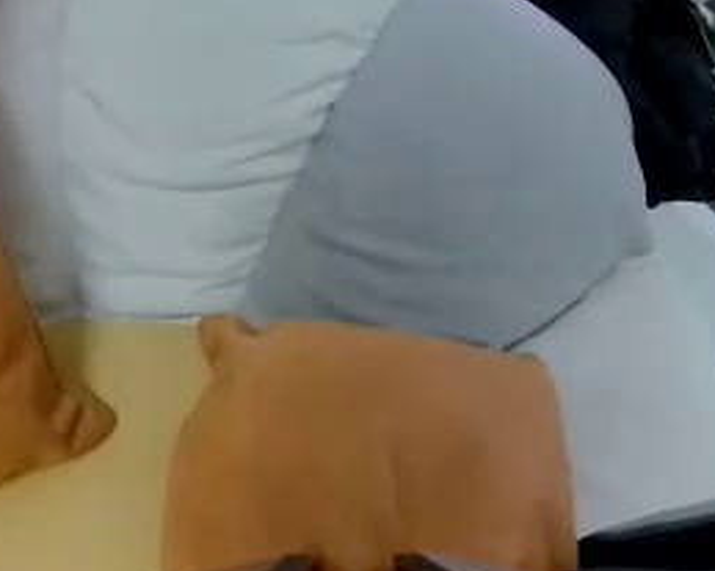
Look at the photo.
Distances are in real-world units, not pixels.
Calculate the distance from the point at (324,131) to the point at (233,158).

5.9 cm.

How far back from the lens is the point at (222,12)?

22.7 cm.

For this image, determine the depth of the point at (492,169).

24.4 cm.

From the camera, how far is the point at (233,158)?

25.1 cm.

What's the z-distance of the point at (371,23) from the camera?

25.8 cm.

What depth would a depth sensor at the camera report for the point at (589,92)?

24.9 cm.

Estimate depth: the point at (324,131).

26.2 cm.

